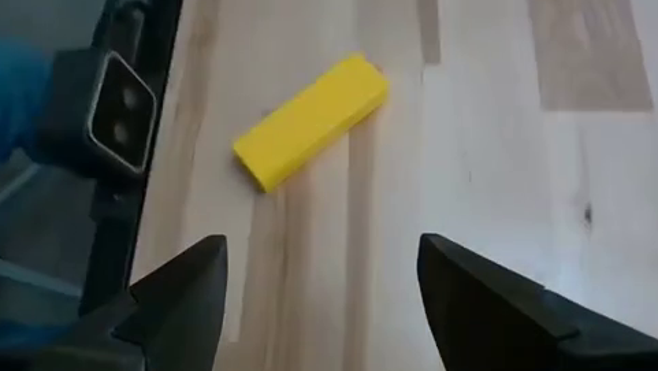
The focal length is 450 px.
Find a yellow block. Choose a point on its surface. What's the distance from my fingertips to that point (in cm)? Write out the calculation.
Where the fingertips would meet: at (320, 255), depth ~ 10.9 cm
Yellow block: at (311, 121), depth ~ 20.1 cm
Forward = object depth - fingertip depth = 20.1 - 10.9 = 9.2 cm
Right of the fingertips ~ 0.5 cm
Down from the fingertips ~ -4.5 cm
Straight-line distance = sqrt(forward**2 + right**2 + down**2) = sqrt(9.2**2 + 0.5**2 + (-4.5)**2) = 10.3 cm
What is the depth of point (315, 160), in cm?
21.0
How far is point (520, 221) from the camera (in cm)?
18.6
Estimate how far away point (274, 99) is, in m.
0.225
